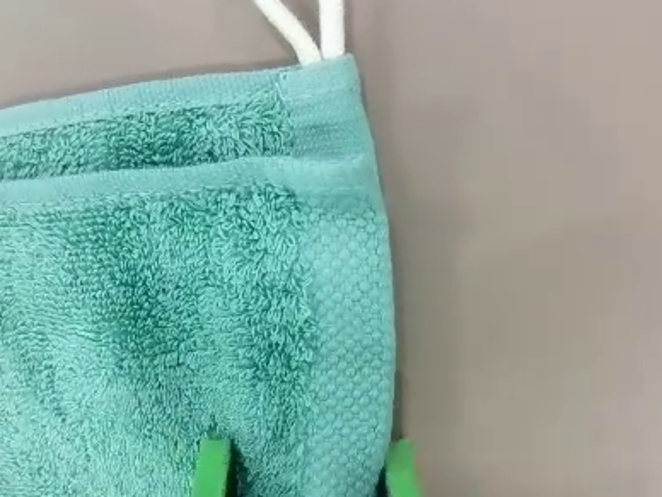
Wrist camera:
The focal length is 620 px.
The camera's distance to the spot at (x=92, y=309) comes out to 0.13 m.
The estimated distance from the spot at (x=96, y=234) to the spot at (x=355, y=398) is 0.07 m.
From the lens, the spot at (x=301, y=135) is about 0.13 m away.
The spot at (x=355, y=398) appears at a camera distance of 0.13 m.
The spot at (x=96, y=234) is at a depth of 0.13 m.
